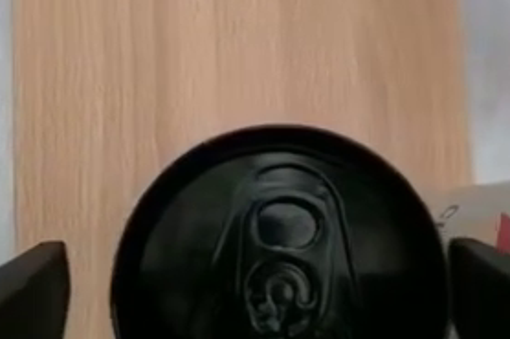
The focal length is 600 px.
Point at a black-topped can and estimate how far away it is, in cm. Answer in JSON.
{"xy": [279, 288], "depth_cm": 10.1}
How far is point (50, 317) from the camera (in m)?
0.09
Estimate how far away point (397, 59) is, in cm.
25.9
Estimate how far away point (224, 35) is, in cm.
25.8
